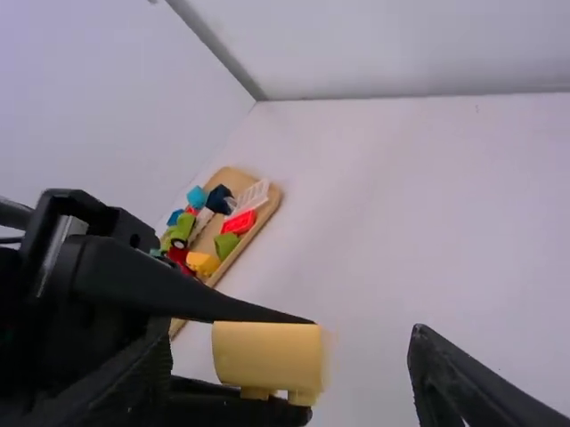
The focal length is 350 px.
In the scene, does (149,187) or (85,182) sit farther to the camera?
(149,187)

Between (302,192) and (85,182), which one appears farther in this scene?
(85,182)

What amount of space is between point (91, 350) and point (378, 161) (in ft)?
1.240

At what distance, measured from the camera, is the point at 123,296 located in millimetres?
108

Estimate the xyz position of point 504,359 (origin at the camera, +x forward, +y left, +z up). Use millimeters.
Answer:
(223, -141, -92)

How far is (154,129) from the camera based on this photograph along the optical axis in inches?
29.76

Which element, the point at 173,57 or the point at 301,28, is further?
the point at 173,57

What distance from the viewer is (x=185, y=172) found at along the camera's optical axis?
0.813 metres

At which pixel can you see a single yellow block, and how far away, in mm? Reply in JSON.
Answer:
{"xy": [268, 351], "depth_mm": 103}

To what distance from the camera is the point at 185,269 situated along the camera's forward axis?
0.530 metres

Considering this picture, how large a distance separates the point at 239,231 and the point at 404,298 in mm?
287

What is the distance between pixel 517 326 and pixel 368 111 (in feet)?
1.205

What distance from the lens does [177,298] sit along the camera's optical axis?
0.365 feet

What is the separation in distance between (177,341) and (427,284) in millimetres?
342

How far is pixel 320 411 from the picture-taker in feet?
0.929

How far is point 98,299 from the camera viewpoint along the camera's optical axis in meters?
0.108

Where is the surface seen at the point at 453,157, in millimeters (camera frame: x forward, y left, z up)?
(354, -171, 61)

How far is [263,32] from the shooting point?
0.629 m
